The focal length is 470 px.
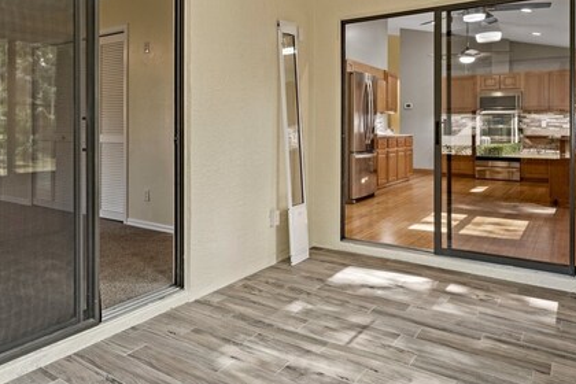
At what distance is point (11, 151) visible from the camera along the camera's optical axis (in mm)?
2185

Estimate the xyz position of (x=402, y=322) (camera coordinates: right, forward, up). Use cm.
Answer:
(70, 311, -81)

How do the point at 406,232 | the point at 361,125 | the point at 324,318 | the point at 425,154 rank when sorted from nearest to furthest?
the point at 324,318, the point at 406,232, the point at 361,125, the point at 425,154

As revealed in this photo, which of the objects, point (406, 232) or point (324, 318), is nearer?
point (324, 318)

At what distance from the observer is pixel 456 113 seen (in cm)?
425

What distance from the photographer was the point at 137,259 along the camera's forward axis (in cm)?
416

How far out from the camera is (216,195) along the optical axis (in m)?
3.53

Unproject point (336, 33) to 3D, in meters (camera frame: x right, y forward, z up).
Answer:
(0.47, 4.59, 1.56)

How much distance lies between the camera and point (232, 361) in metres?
2.53

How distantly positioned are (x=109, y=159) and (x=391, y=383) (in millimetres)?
4615

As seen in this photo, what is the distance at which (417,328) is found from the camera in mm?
3032

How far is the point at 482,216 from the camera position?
14.2ft

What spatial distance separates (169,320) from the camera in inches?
119

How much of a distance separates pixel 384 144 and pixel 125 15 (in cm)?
513

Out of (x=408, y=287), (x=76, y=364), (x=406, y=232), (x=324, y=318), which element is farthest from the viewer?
(x=406, y=232)

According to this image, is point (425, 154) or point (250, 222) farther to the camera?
point (425, 154)

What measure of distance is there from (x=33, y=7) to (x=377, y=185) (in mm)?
6881

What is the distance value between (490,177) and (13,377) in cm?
380

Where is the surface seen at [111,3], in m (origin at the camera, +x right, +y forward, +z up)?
(-2.16, 5.46, 2.31)

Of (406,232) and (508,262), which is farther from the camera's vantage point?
(406,232)

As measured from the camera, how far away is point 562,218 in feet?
13.1

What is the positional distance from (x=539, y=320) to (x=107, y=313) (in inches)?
107

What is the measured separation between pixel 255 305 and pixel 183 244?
2.16 feet
